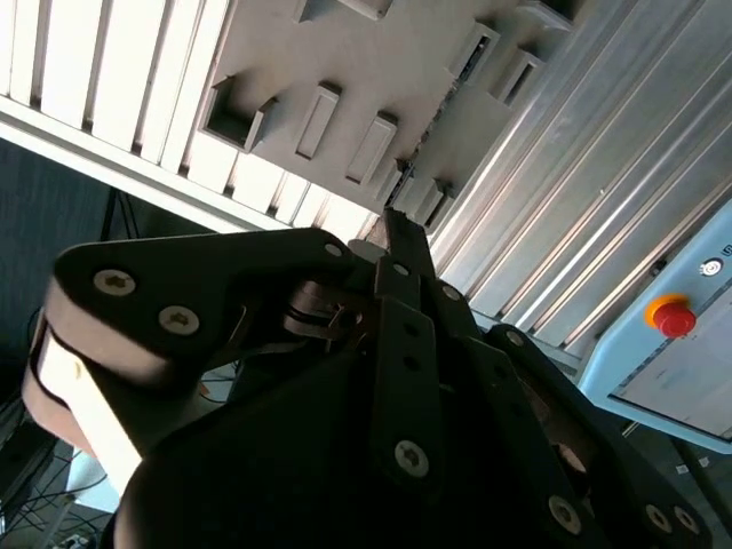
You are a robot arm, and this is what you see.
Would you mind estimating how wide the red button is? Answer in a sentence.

To fit around the red button, the fingers should spread 0.03 meters.

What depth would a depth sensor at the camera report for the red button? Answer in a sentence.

Judging by eye, the red button is 0.37 meters from the camera.

